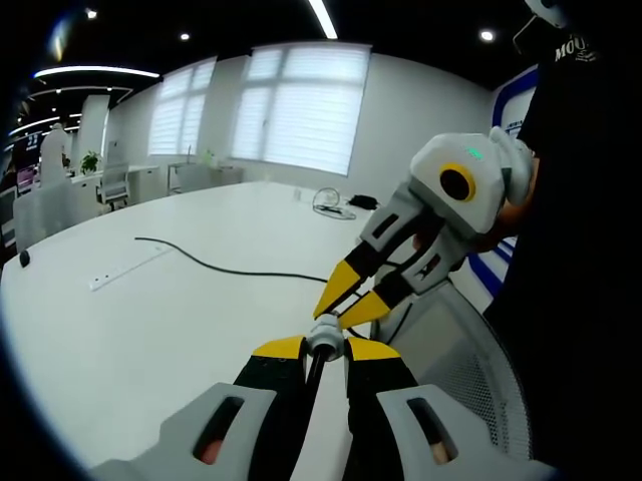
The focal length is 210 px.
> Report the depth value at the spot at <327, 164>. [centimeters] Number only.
245.2
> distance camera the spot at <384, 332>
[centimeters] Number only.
36.1
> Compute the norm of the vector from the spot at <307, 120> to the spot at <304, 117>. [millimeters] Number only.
61
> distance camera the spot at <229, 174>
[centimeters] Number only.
249.3
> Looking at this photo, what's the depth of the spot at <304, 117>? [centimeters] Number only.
232.2
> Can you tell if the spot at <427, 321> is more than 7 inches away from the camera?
yes
